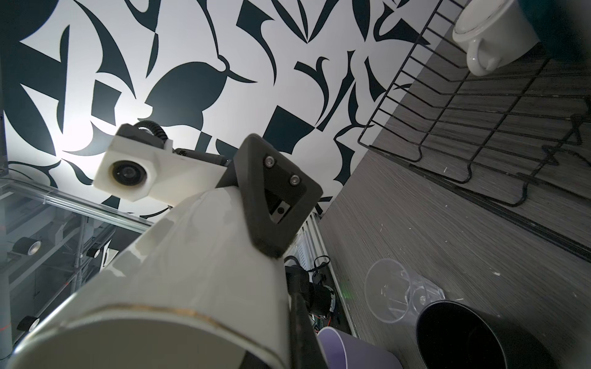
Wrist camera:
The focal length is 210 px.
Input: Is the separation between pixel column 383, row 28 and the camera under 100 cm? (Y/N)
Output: Y.
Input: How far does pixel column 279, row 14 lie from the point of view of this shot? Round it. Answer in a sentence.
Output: From where the picture was taken, pixel column 279, row 14 is about 49 cm away.
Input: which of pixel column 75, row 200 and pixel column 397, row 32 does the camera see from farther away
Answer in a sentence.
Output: Seen from the camera, of pixel column 75, row 200 and pixel column 397, row 32 the further one is pixel column 75, row 200.
